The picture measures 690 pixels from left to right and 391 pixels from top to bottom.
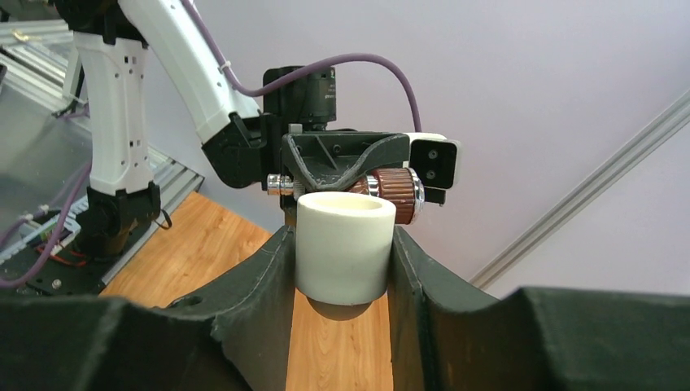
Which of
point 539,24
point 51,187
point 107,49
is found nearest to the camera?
point 107,49

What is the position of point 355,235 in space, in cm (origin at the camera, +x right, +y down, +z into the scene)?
(0.4, 1.3, 10.6)

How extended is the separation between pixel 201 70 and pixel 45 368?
375mm

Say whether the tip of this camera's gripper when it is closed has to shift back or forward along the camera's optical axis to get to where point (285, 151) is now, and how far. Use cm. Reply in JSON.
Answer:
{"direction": "forward", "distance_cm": 8.8}

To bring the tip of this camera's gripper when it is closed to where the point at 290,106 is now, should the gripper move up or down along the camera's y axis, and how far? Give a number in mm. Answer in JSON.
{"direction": "up", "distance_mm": 100}

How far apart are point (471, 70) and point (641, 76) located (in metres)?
0.317

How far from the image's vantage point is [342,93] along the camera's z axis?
71.1 centimetres

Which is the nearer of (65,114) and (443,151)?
(443,151)

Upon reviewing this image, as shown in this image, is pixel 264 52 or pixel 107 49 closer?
pixel 107 49

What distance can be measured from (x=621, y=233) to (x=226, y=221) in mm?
794

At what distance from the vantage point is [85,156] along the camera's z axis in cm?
67.1

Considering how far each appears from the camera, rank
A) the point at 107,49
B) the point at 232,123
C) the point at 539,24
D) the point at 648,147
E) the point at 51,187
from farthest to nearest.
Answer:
the point at 648,147 > the point at 539,24 > the point at 51,187 > the point at 107,49 > the point at 232,123

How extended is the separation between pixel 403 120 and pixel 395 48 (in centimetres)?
14.3

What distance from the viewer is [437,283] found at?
0.085 metres

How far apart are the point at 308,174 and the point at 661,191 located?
2.443ft

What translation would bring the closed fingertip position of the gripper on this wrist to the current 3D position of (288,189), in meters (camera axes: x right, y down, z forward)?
(-0.032, -0.021, 0.100)

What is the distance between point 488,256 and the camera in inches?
34.61

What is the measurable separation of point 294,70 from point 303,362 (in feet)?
1.647

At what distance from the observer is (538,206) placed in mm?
803

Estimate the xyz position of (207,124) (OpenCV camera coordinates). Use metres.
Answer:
(-0.140, -0.072, 0.363)

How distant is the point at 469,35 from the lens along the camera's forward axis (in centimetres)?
64.4

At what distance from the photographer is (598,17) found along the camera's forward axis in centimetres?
61.4

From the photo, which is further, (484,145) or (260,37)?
(484,145)

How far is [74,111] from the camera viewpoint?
2.421 feet

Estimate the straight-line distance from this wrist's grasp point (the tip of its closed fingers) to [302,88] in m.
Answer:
0.208

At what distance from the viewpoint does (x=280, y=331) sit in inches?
3.93

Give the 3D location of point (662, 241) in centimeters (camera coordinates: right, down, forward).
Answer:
(55.2, 8.2, 59.4)
